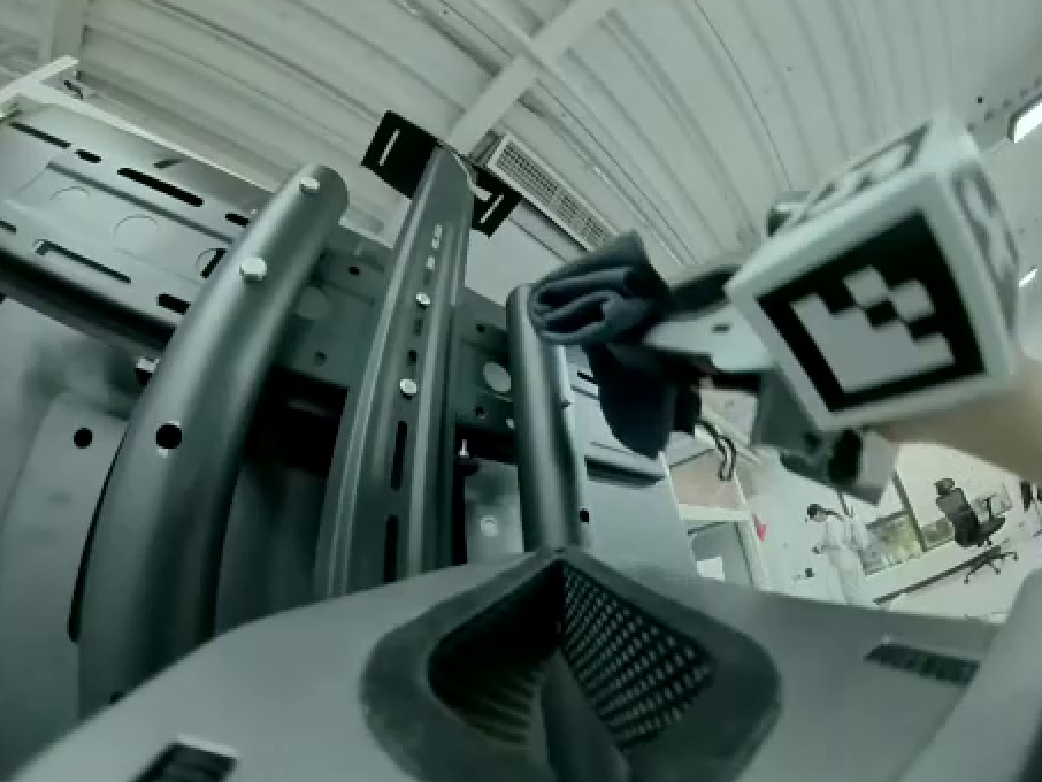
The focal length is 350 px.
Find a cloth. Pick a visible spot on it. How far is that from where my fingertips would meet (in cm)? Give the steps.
Where the fingertips would meet: at (573, 536), depth ≈ 11.0 cm
Cloth: at (599, 302), depth ≈ 18.3 cm
Ahead = object depth − fingertip depth = 18.3 − 11.0 = 7.3 cm
Right of the fingertips ≈ 1.9 cm
Down from the fingertips ≈ -9.4 cm
Straight-line distance = √(ahead² + right² + down²) = √(7.3² + 1.9² + (-9.4)²) = 12.1 cm
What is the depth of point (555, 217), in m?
1.43
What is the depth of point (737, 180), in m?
1.58
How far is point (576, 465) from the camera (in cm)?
23.2
